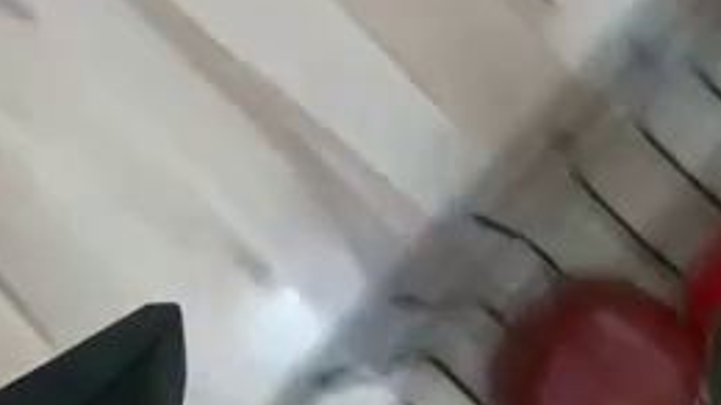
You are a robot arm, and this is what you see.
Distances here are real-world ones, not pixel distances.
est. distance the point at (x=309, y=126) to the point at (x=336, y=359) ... 0.09 m.
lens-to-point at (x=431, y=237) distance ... 0.34 m.
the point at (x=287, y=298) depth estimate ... 0.35 m.
